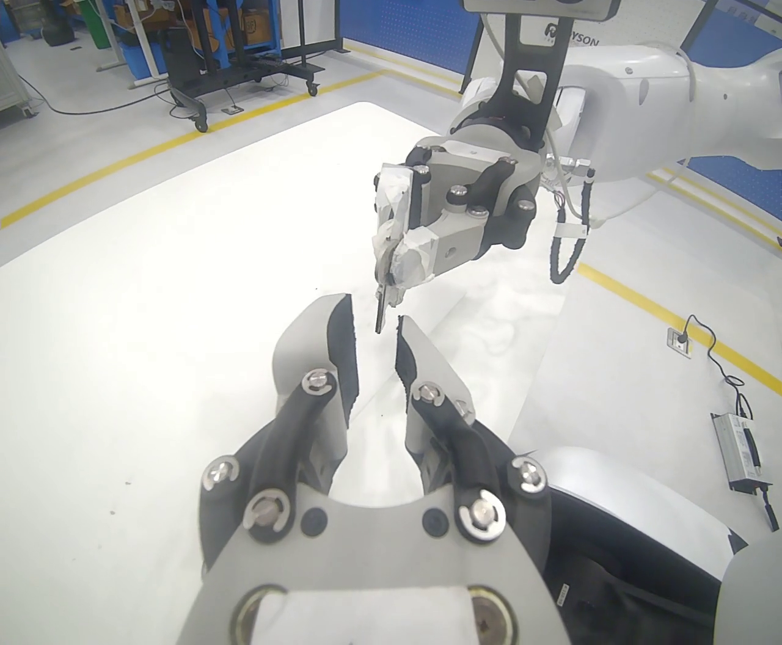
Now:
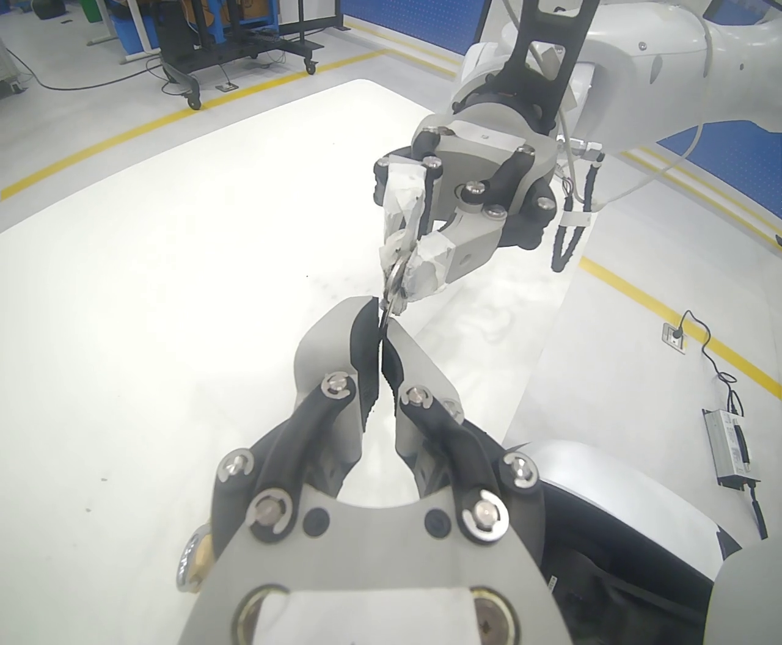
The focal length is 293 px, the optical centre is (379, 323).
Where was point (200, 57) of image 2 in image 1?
[206, 81]
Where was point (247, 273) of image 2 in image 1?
[261, 289]
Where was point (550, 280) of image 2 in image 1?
[553, 292]
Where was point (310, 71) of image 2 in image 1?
[312, 92]
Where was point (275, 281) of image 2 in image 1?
[288, 296]
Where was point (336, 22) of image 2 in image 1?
[336, 45]
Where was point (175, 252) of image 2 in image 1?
[193, 271]
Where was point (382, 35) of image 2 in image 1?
[380, 57]
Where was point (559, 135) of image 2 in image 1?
[549, 154]
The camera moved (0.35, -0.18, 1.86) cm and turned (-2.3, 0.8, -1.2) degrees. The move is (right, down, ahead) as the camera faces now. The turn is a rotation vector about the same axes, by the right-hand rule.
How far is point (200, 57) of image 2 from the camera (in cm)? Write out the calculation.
Match in image 1: (206, 81)
Lens distortion: too large to triangulate
Depth ≈ 178.6 cm
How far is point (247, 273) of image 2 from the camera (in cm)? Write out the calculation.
Match in image 1: (261, 289)
Lens distortion: small
Corrected for the turn = (261, 289) rotated by (2.3, -0.8, 1.2) degrees = (256, 274)
Parallax in x = 256 − 247 = 9 px, too small to triangulate
Depth ≈ 33.2 cm
